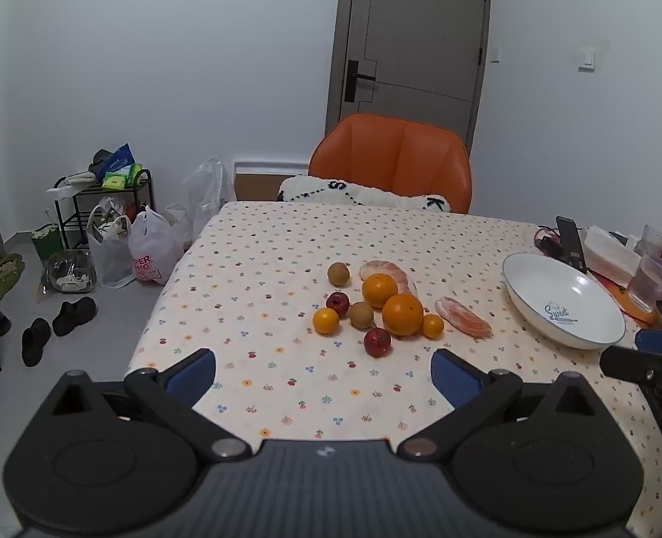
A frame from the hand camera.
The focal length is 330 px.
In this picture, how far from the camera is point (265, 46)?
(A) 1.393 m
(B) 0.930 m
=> (A) 1.393 m
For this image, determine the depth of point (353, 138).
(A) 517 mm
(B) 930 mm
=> (B) 930 mm
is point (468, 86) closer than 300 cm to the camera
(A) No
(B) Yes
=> (B) Yes
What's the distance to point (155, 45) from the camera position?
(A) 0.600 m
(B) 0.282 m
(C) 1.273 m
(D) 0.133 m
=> (C) 1.273 m
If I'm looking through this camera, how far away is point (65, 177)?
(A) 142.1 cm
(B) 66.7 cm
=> (A) 142.1 cm
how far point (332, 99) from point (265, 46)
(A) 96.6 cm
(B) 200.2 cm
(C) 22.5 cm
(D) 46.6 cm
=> (D) 46.6 cm
